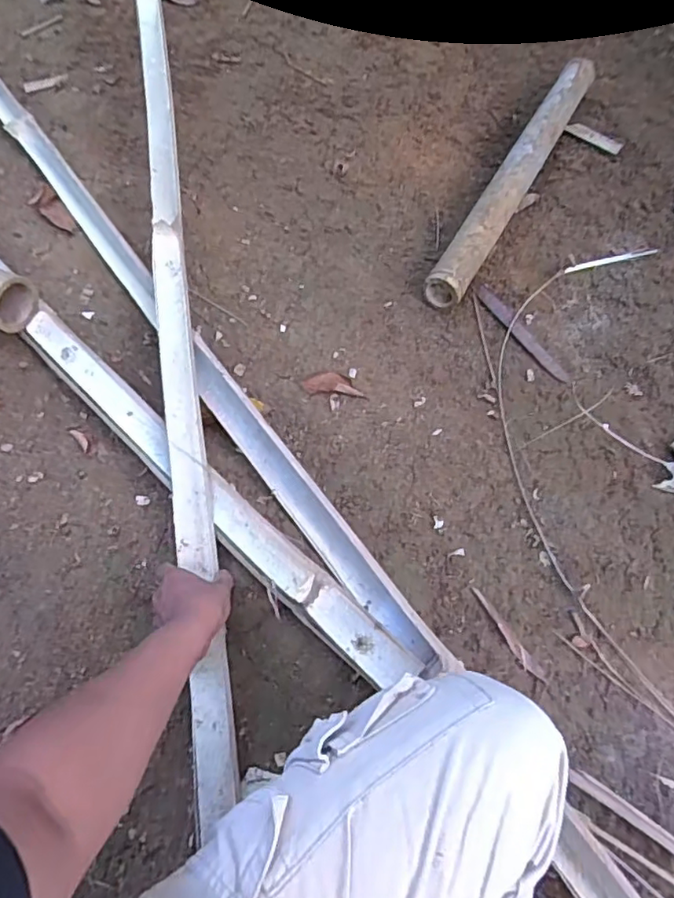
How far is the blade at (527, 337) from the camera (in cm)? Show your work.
Edges: (478, 287), (568, 383)
True span: about 19.0 cm
Apparent span = sqrt((568 - 478)^2 + (383 - 287)^2) = 132 px
Focal length: about 580 px
Depth = focal length * true span / apparent span = 580 * 19.0 / 132 = 83.5 cm
